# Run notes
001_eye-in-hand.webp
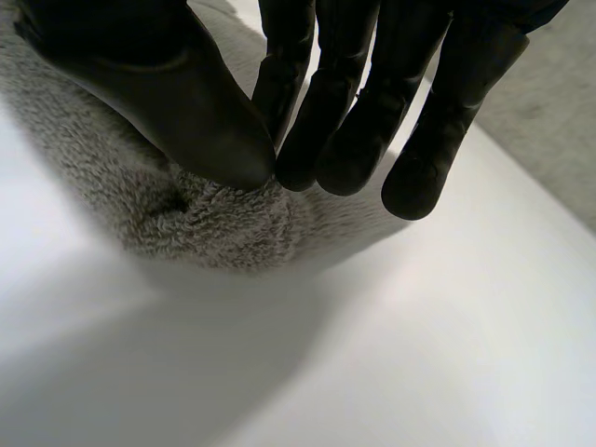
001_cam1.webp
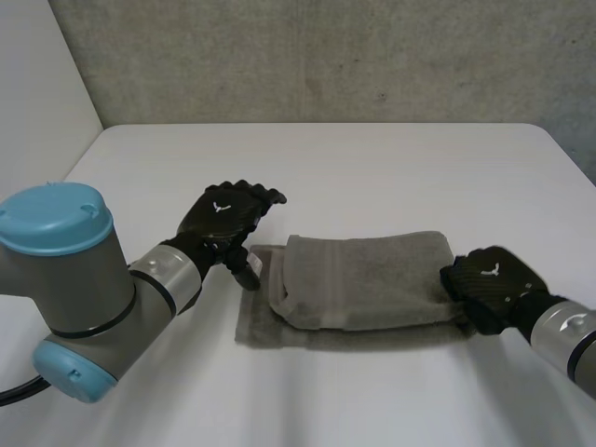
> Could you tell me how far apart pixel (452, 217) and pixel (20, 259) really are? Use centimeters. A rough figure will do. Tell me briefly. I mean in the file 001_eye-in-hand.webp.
My estimate is 31 centimetres.
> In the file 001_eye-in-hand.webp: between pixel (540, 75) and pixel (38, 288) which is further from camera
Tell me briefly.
My answer is pixel (540, 75).
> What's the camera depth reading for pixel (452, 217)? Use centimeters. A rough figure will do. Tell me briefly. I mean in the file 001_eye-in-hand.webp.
Its depth is about 33 centimetres.
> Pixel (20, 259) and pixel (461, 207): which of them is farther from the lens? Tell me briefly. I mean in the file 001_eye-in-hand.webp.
Farther: pixel (461, 207)
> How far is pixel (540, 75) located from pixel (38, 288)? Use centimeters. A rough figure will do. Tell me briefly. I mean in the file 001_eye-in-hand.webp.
About 71 centimetres.
